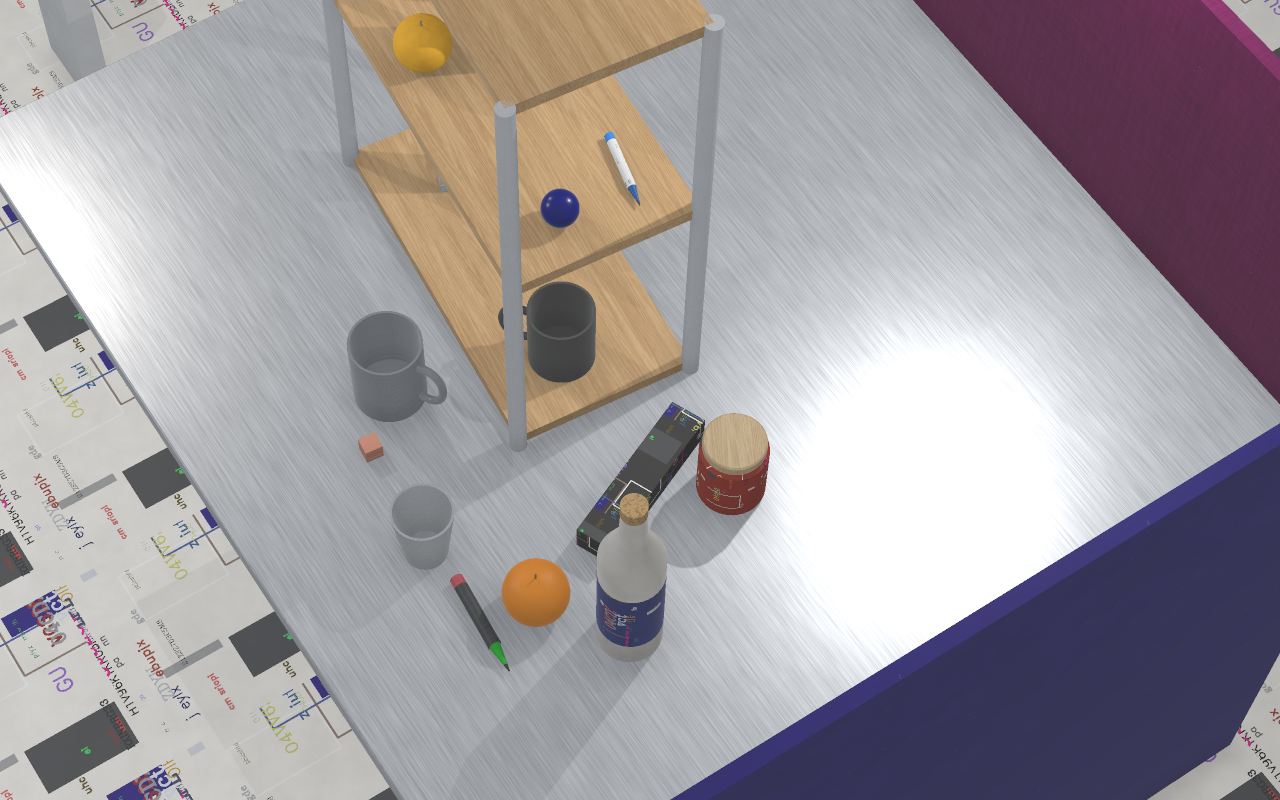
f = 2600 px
Straight-line distance, the jar at (732,464) to the mug at (560,331) in meters? Answer in a sentence. In the real scene, the jar at (732,464) and the mug at (560,331) are separated by 0.32 metres, point to point.
How far from the camera would you say the mug at (560,331) is in meters? Answer in a sentence. From where the picture was taken, the mug at (560,331) is about 3.14 metres away.
For this image, determine the depth of the marker at (478,617). [meters] Tell me briefly. The marker at (478,617) sits 2.94 metres from the camera.
Depth estimate for the spot at (114,280), please. [meters] Answer in a sentence. The spot at (114,280) lies at roughly 3.18 metres from the camera.
